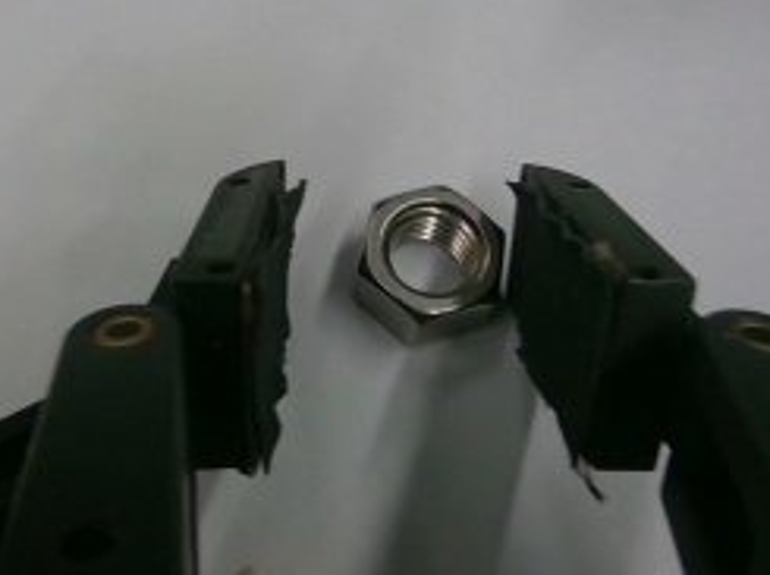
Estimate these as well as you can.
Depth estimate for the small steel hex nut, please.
0.11 m
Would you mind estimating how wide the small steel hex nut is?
0.02 m
